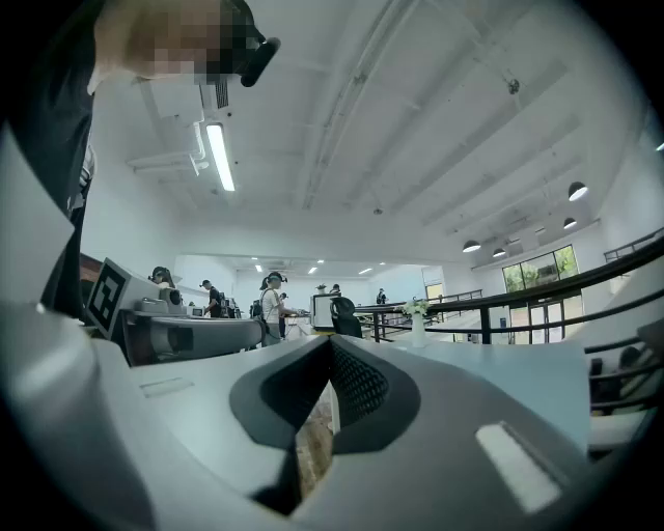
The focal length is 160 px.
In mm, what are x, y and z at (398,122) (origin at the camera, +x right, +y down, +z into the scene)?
(1103, -2282, 1990)

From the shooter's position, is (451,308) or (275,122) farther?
(275,122)

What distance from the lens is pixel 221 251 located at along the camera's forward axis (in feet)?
10.166

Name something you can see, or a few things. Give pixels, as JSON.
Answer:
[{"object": "dark railing", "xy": [485, 312]}]

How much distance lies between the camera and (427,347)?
0.854 meters

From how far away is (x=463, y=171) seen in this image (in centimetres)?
282.3

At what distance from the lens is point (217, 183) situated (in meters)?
2.566

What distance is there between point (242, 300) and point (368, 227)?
16.323 ft

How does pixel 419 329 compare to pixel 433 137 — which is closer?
pixel 419 329

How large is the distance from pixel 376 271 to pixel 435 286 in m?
2.461

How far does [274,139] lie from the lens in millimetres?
2041

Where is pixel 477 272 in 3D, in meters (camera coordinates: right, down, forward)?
(6.465, 0.529, 5.502)

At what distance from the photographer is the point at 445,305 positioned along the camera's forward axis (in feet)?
3.574

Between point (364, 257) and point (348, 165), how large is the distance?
2335 mm

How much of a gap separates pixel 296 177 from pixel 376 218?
258.4 cm

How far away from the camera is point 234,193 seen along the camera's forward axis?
116.90 inches

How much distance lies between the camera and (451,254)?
523.7 centimetres

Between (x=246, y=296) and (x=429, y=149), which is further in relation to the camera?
(x=246, y=296)
